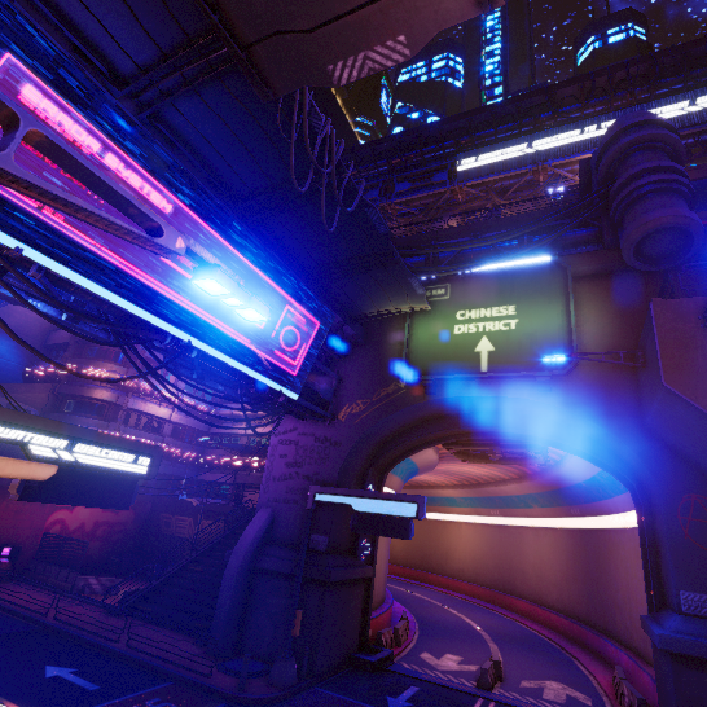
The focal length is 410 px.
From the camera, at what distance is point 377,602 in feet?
83.8

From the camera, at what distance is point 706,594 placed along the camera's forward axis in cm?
1287

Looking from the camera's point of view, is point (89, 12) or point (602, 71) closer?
point (89, 12)

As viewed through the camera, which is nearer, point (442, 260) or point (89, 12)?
point (89, 12)

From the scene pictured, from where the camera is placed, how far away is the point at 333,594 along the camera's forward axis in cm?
1850

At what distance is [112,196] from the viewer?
259 cm

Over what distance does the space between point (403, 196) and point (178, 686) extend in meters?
45.2

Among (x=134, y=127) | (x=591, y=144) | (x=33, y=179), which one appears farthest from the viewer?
(x=591, y=144)

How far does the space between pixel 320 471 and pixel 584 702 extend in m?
15.6

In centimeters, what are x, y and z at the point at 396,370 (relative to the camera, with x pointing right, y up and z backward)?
(227, -91, -2123)

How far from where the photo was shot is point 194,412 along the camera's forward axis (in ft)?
138

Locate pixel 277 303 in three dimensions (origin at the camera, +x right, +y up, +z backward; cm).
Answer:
(-295, 195, -1642)

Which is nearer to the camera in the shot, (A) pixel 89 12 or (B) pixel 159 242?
(B) pixel 159 242

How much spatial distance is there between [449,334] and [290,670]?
50.4ft

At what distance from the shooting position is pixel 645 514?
1636 centimetres

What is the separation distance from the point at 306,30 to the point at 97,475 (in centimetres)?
998

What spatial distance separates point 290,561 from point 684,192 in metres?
22.5

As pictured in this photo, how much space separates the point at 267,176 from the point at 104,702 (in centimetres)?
1739

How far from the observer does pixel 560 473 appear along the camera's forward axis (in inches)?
1098

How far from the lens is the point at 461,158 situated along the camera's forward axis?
43.8 meters

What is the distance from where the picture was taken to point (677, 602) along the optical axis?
13.1 meters

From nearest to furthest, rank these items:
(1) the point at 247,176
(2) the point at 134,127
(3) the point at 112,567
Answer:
(2) the point at 134,127, (1) the point at 247,176, (3) the point at 112,567

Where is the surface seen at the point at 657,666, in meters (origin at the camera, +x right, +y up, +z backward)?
(11.08, -11.39, -14.65)
